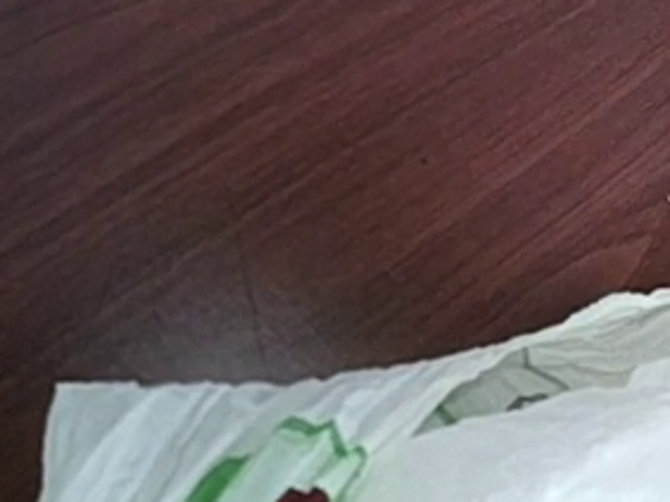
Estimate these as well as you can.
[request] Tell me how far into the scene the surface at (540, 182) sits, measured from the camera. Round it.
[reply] about 0.32 metres
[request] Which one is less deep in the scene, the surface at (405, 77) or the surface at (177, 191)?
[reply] the surface at (177, 191)
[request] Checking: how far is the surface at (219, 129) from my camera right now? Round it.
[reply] about 0.30 metres
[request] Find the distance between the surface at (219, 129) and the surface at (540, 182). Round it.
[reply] about 0.13 metres
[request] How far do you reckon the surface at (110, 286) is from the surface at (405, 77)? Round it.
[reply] about 0.15 metres
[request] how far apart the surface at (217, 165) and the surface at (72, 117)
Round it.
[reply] about 0.06 metres
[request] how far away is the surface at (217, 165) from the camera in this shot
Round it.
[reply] about 0.29 metres
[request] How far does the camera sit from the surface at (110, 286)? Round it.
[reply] about 0.26 metres
